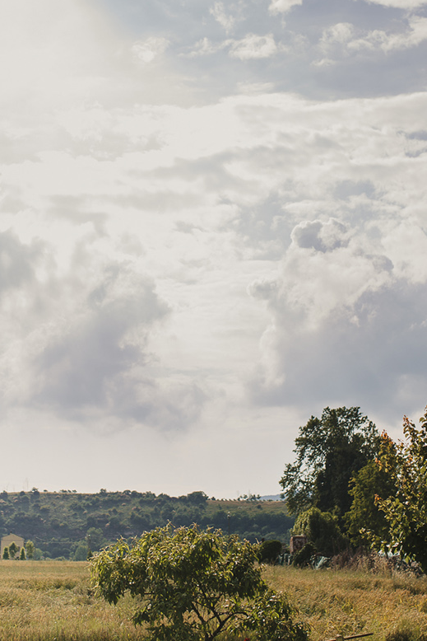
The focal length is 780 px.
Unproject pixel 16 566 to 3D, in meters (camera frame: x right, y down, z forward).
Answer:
(-14.99, 18.69, 59.77)

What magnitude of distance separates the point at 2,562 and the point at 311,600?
57738mm

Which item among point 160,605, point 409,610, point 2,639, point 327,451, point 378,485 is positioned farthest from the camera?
point 327,451

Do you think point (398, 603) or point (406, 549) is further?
point (398, 603)

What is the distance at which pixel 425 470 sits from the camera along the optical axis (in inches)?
455

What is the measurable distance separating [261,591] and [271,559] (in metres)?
33.6

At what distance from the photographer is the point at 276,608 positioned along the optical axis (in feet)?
38.0

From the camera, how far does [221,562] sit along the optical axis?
1138cm

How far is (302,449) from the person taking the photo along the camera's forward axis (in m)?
57.5

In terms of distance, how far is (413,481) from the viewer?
38.4ft

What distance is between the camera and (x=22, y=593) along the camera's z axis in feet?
93.5

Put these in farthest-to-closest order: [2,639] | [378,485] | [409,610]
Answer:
[378,485]
[409,610]
[2,639]

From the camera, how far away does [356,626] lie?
57.4ft

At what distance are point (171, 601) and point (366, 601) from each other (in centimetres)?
1190

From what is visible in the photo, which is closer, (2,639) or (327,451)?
(2,639)

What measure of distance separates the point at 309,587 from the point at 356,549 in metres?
19.5

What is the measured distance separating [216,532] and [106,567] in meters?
1.65

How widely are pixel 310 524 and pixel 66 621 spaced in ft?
96.8

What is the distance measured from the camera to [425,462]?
11.7 meters

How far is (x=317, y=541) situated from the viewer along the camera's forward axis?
148 ft

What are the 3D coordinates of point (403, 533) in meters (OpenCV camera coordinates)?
(2.66, 3.02, 11.70)

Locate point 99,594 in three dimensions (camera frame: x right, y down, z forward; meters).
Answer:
(-1.70, 4.05, 11.80)

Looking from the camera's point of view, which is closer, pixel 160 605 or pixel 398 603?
pixel 160 605
